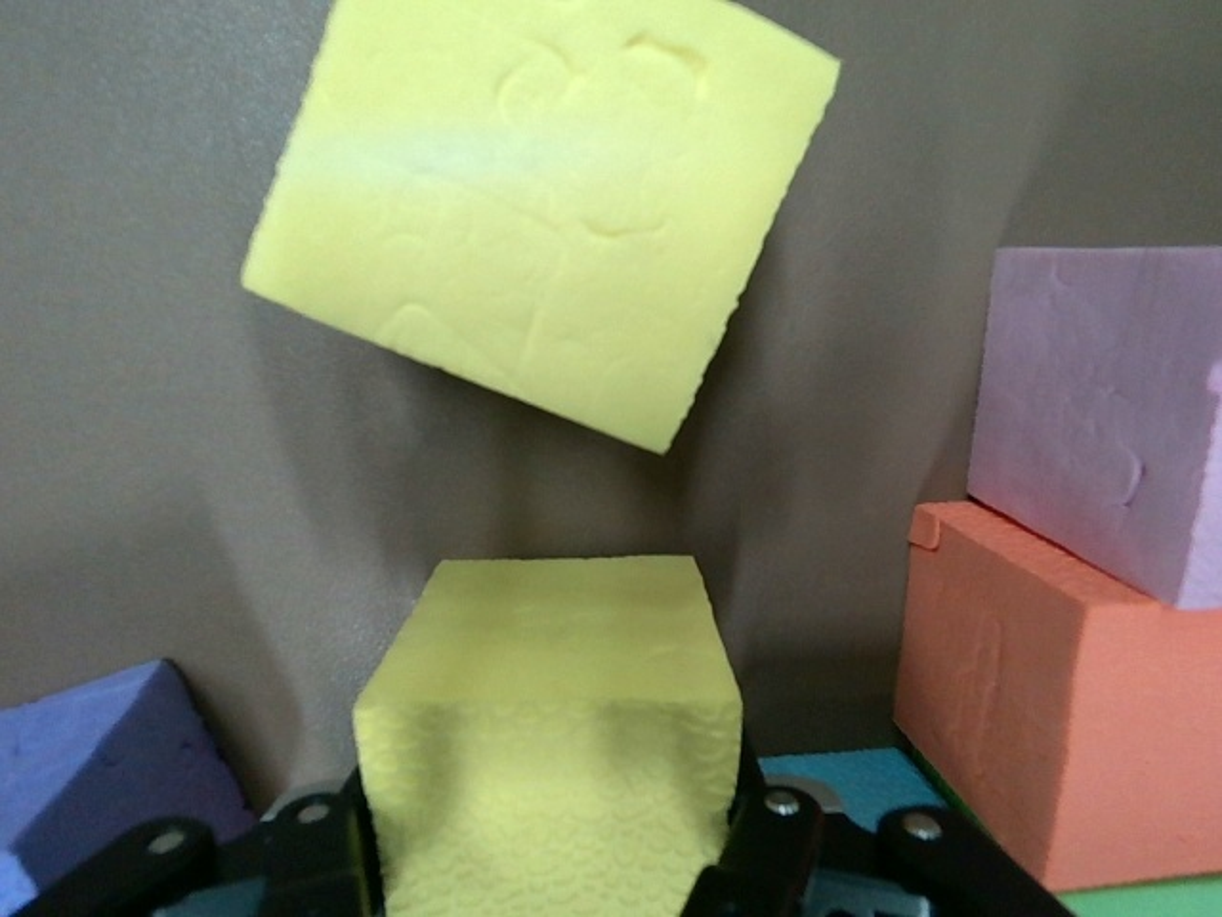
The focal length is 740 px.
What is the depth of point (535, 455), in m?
0.17
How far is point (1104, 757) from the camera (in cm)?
13.4
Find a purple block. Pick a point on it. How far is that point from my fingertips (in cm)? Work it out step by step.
Where the fingertips would meet: at (566, 731), depth ≈ 16.4 cm
Purple block: at (1096, 449), depth ≈ 13.9 cm
Ahead = object depth - fingertip depth = 13.9 - 16.4 = -2.5 cm
Right of the fingertips ≈ 10.2 cm
Down from the fingertips ≈ -6.2 cm
Distance = sqrt(ahead^2 + right^2 + down^2) = sqrt((-2.5)^2 + 10.2^2 + (-6.2)^2) = 12.2 cm
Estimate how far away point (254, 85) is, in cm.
14.0
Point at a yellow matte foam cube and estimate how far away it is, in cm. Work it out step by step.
Pixel: (548, 715)
Opposite edges: (356, 736), (739, 736)
Size in the image = 739 - 356 = 383 px
True size ≈ 5.9 cm
Depth = focal length * true size / size in the image = 740 * 5.9 / 383 = 11.4 cm
